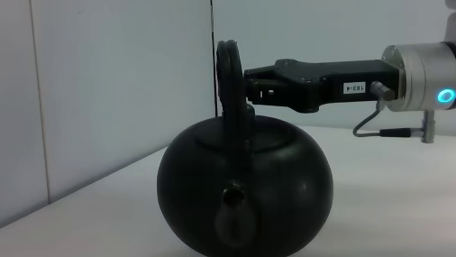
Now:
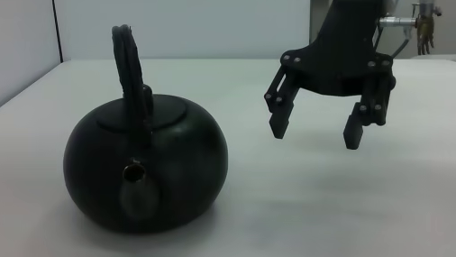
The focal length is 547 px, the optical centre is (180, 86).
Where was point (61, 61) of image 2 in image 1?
hidden
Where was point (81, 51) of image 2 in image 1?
hidden
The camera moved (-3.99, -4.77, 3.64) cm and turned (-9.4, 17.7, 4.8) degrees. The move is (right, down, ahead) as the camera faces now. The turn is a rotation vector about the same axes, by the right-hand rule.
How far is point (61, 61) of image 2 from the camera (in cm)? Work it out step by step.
Match in image 1: hidden, so can't triangulate
Depth by eye ≈ 90.5 cm
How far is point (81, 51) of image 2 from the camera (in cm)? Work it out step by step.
Match in image 1: hidden, so can't triangulate
Depth by eye ≈ 89.7 cm
